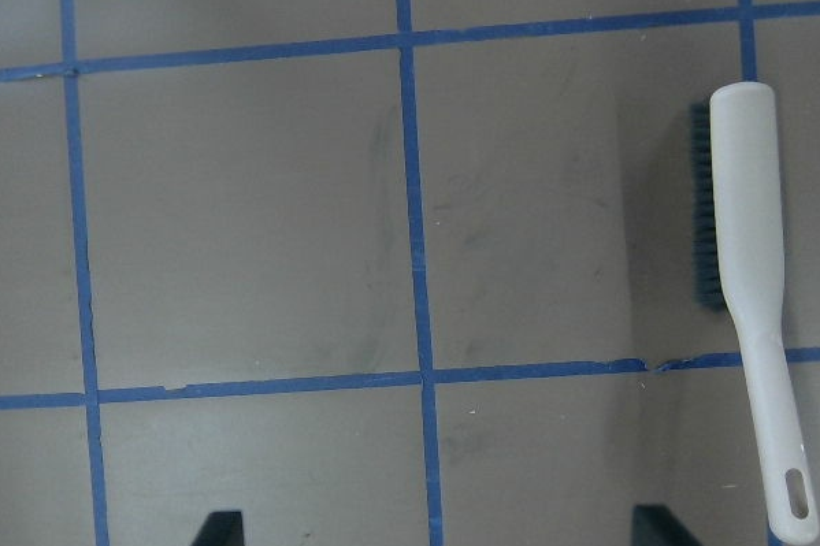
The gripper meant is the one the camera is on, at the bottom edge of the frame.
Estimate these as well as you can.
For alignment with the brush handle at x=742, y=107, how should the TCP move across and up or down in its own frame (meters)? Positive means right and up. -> [0.206, 0.151]
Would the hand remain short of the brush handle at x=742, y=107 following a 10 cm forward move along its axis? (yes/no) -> yes
